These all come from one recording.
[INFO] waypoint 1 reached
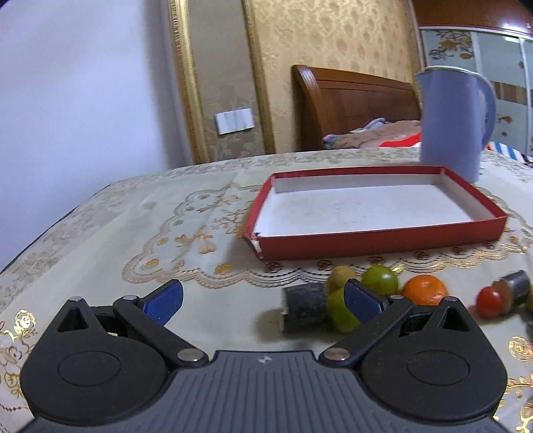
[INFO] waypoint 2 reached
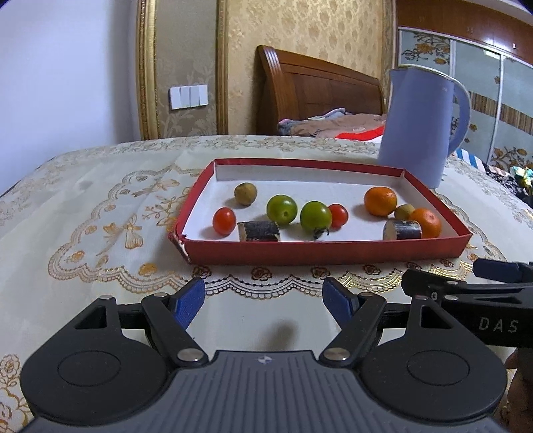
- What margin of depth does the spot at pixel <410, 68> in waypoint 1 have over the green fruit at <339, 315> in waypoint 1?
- It's 187.3 centimetres deeper.
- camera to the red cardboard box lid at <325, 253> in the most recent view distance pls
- That's 21.2 centimetres.
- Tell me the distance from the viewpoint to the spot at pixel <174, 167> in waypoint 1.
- It's roughly 98.5 centimetres from the lens.
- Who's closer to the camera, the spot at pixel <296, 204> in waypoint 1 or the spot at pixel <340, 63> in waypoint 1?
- The spot at pixel <296, 204> in waypoint 1, I think.
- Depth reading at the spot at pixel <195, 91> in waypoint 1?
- The depth is 84.1 centimetres.
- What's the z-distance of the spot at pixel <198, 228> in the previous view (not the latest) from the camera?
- Approximately 34.7 centimetres.
